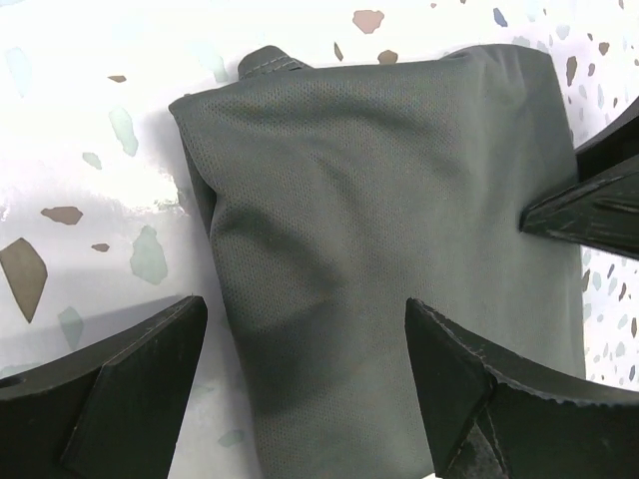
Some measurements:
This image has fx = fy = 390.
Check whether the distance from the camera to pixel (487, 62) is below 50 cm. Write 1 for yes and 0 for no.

1

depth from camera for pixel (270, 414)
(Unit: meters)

0.156 m.

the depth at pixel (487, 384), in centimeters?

7.7 cm.

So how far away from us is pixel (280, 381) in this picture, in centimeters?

15.6 cm.

